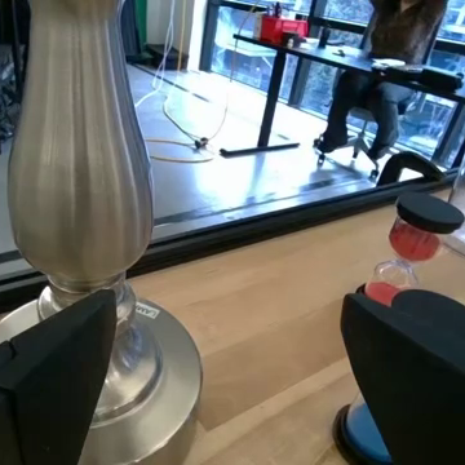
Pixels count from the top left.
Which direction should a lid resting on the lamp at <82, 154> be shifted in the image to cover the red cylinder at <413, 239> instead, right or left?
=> right
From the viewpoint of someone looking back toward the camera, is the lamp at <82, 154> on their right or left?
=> right
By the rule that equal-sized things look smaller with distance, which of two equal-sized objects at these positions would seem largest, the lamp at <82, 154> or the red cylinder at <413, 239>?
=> the lamp
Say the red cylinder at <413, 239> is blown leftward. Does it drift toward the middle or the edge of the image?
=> the middle
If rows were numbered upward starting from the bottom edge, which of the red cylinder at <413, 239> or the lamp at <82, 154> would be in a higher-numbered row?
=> the lamp
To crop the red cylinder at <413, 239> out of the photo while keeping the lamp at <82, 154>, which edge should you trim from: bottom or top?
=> bottom
